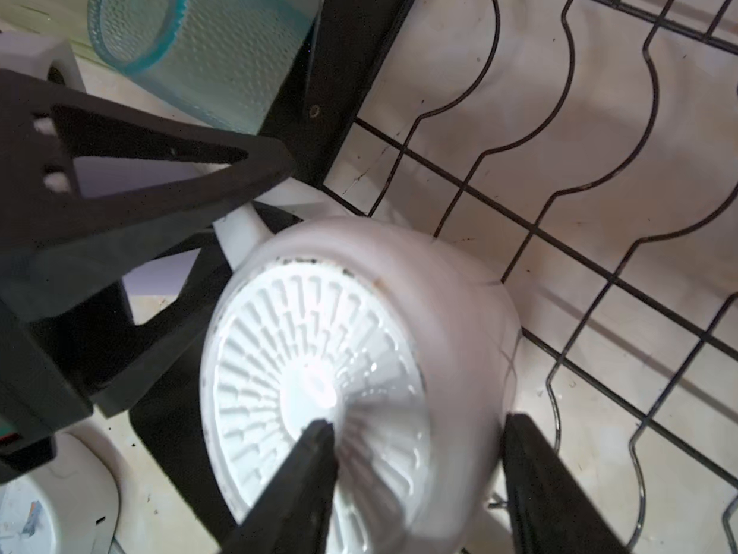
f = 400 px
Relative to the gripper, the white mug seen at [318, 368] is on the left.
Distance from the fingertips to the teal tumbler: 6.4 in.
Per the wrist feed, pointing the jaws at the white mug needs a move up.
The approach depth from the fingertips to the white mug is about 0.4 in.
